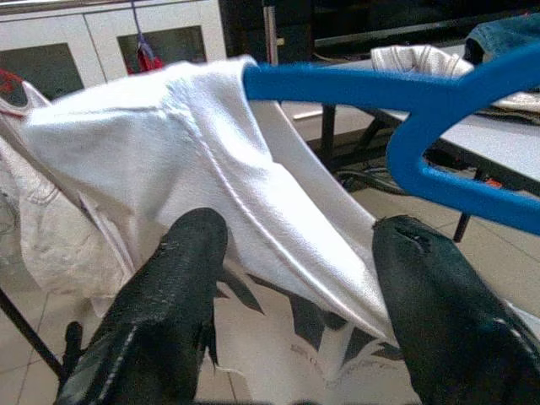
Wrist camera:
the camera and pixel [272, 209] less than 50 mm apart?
Nope.
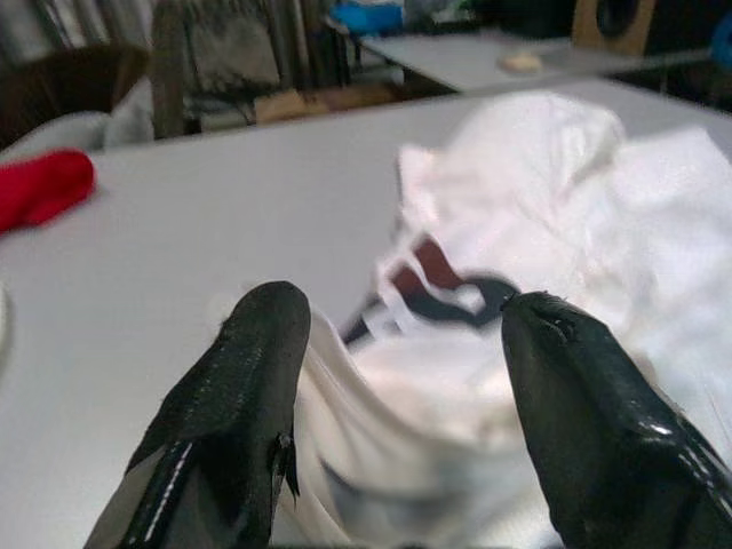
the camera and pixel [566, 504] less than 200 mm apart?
Yep.
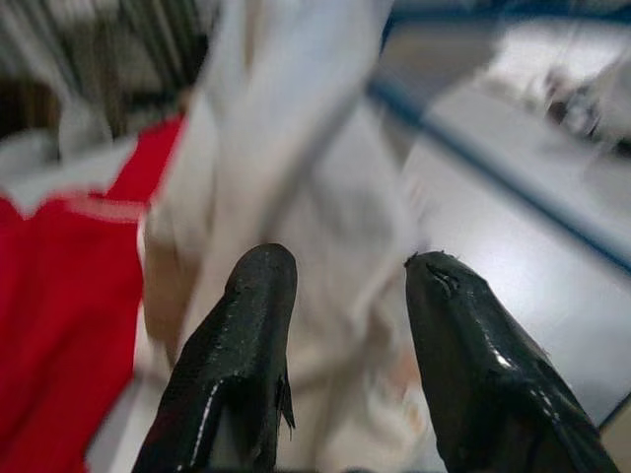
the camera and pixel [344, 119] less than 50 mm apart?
Nope.
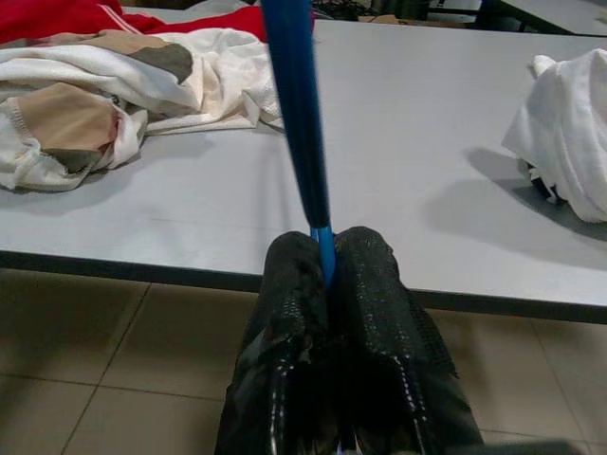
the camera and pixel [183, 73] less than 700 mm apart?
Yep.
